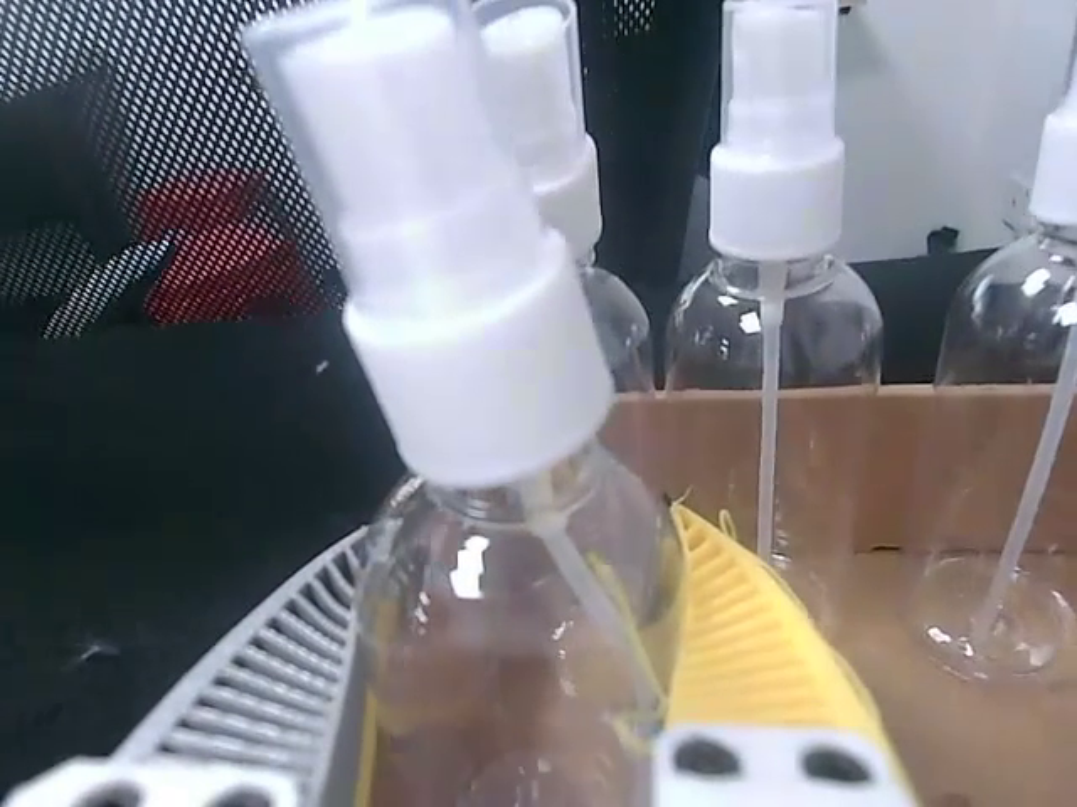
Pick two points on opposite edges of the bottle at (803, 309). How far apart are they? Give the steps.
True size ≈ 3.8 cm
Endpoints: (675, 303), (879, 313)
Apparent size = sqrt((879 - 675)^2 + (313 - 303)^2) = 204 px
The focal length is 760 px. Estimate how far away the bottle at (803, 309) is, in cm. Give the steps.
Distance = focal length * true size / apparent size = 760 * 3.8 / 204 = 14.2 cm
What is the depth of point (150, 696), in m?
0.21
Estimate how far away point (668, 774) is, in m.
0.07
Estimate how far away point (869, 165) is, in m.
1.50
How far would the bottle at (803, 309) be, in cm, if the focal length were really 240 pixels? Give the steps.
Distance = focal length * true size / apparent size = 240 * 3.8 / 204 = 4.5 cm
